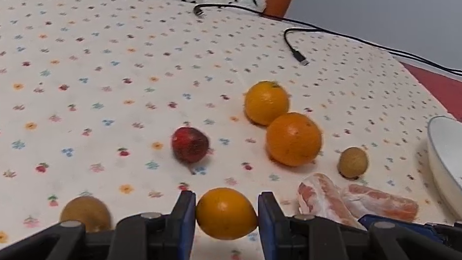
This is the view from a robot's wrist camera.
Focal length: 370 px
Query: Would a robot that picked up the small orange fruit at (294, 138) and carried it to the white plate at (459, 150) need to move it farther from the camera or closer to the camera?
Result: farther
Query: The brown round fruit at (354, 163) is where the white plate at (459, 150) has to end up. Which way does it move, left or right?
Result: left
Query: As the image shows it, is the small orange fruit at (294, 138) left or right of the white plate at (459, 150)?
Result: left
